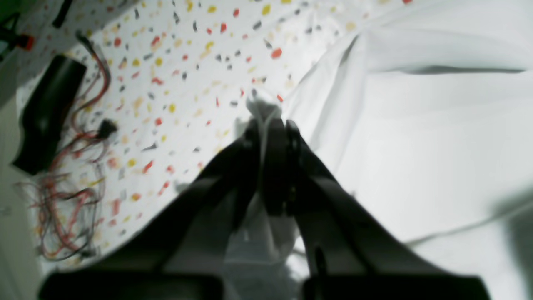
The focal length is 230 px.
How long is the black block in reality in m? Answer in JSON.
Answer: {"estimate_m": 0.184}
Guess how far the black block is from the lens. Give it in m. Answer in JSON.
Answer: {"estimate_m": 0.330}
